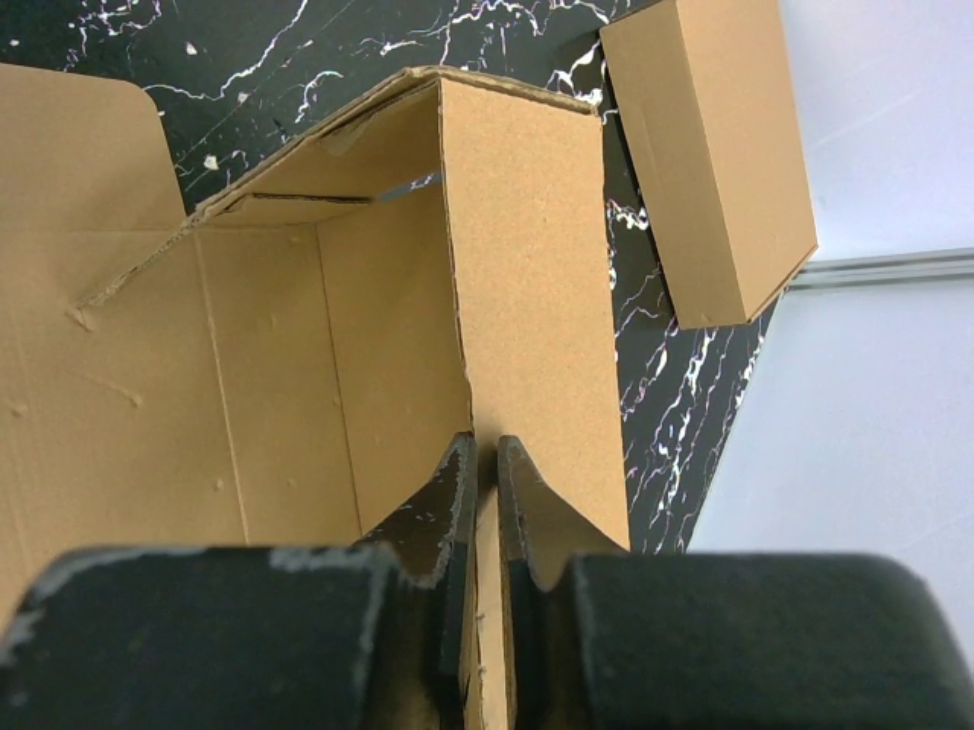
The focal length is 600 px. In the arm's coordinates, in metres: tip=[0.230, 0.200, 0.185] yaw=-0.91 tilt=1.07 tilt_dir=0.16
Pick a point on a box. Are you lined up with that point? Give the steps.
Box: at (697, 67)
Spot straight below the gripper: (248, 416)
Offset right in the picture ≈ 0.302 m
Offset up in the picture ≈ 0.243 m
Picture right, in the arm's axes = (cos(yaw), sin(yaw)) = (cos(-0.91), sin(-0.91)) = (0.614, -0.790)
Picture up, in the arm's axes = (-sin(yaw), cos(yaw)) = (0.790, 0.614)
Move = offset right * picture right + offset up * picture up = 0.302 * (0.614, -0.790) + 0.243 * (0.790, 0.614) = (0.377, -0.089) m
New position = tip + move = (0.230, 0.200) + (0.377, -0.089) = (0.607, 0.111) m
Distance to move = sqrt(0.377^2 + (-0.089)^2) = 0.387 m
Lined up (within 0.02 m)? 0.387 >= 0.02, so no
